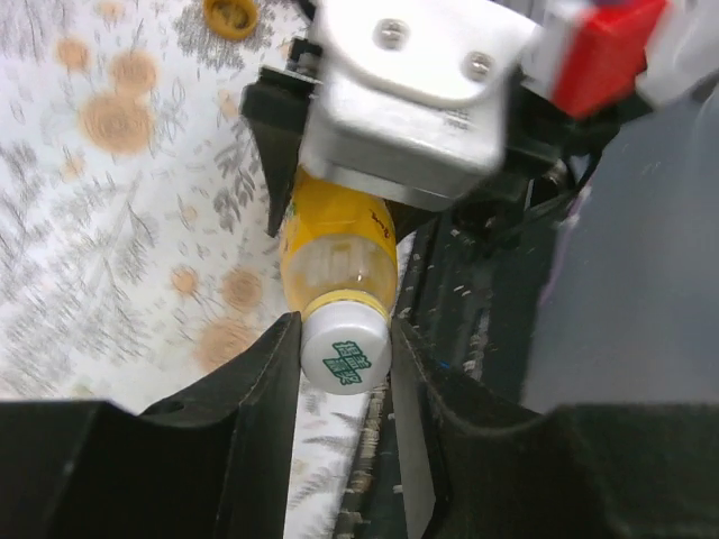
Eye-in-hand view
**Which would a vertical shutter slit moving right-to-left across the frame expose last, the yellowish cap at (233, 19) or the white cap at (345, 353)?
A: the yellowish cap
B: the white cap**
A

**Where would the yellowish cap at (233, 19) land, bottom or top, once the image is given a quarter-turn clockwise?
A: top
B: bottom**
A

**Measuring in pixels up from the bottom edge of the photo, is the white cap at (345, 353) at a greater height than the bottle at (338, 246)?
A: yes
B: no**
B

